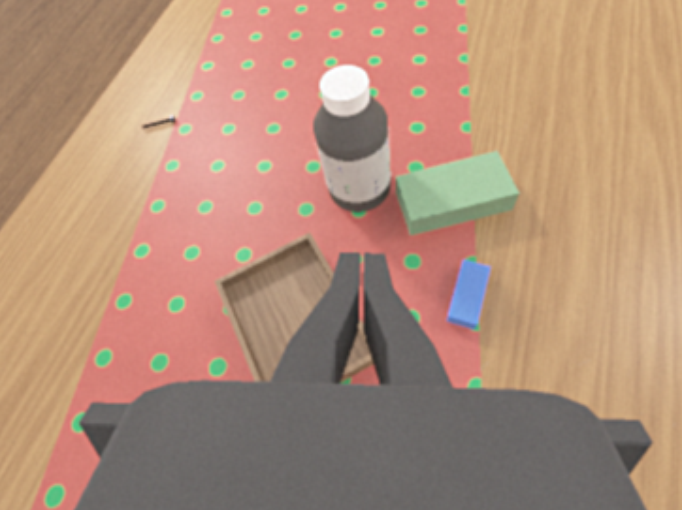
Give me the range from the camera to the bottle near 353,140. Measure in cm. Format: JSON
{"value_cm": 28.0}
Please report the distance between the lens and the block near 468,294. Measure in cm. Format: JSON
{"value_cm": 29.6}
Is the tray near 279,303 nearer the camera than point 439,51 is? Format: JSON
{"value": true}
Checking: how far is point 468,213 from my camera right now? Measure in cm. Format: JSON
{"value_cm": 32.3}
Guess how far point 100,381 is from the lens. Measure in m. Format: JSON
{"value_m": 0.314}
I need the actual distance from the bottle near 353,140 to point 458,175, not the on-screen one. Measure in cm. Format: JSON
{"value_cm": 9.5}
